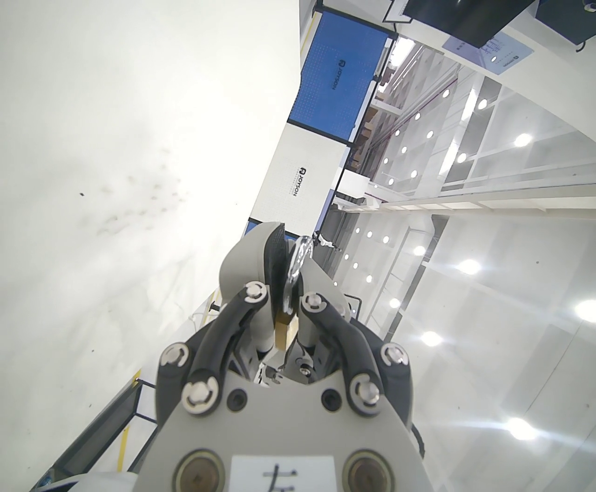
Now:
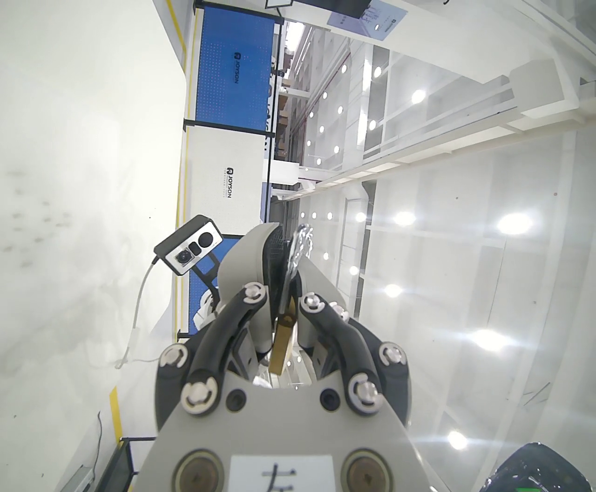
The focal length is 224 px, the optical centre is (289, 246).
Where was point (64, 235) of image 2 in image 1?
[175, 213]
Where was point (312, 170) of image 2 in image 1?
[381, 189]
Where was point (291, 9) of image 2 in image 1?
[408, 26]
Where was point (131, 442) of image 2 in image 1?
[143, 386]
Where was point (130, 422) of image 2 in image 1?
[147, 368]
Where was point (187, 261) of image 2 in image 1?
hidden
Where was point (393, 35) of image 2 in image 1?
[511, 71]
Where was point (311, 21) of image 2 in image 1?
[425, 41]
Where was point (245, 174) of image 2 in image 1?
[316, 177]
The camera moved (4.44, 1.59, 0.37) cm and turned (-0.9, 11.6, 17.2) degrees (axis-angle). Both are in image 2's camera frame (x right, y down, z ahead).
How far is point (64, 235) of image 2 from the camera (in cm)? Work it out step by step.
Match in image 1: (175, 213)
Lens distortion: too large to triangulate
Estimated depth ≈ 20.0 cm
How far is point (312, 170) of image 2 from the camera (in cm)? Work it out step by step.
Match in image 1: (381, 189)
Lens distortion: small
Without the rotation = (381, 189) rotated by (0.9, -11.6, -17.2) degrees = (312, 171)
Shift in y = 171 − 170 = 1 px, too small to triangulate
Estimated depth ≈ 641.0 cm
